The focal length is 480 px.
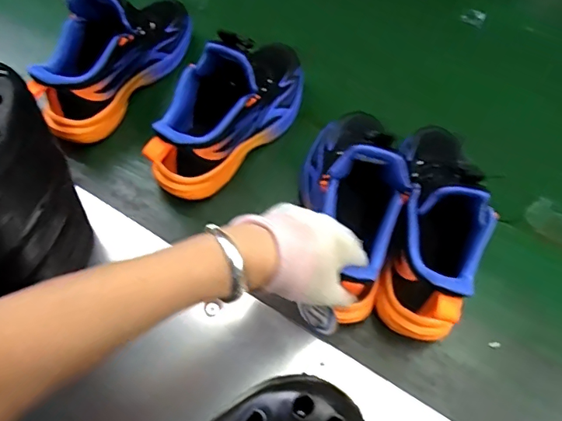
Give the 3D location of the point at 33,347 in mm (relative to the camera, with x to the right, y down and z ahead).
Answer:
(-135, 75, 256)

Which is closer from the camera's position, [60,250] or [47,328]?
[47,328]

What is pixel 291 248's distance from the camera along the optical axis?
1.136 ft

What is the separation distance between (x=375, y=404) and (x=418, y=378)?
62 mm

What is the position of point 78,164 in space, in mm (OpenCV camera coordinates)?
(-250, -57, 578)

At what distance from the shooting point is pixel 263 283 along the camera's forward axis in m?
0.339

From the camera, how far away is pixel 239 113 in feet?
1.629

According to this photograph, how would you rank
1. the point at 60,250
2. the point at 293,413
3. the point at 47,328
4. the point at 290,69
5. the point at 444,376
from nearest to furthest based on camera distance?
the point at 293,413 → the point at 47,328 → the point at 60,250 → the point at 444,376 → the point at 290,69

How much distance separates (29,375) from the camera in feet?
0.852

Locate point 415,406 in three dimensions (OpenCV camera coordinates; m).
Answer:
(0.126, 0.184, 0.457)

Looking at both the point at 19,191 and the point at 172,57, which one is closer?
the point at 19,191

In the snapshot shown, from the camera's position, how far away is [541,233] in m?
0.571

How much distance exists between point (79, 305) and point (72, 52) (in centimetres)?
39.2

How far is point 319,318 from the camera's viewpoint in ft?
1.527

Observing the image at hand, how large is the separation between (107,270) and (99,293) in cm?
2.0

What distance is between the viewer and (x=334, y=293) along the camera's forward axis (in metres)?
0.397

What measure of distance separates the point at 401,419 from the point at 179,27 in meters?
0.528

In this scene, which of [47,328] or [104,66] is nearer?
[47,328]

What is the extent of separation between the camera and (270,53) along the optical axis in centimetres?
59.2

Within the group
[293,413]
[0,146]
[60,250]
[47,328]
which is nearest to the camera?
[293,413]

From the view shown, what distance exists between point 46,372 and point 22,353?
2.3cm

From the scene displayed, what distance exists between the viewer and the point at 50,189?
1.252ft

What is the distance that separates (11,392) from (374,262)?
295mm
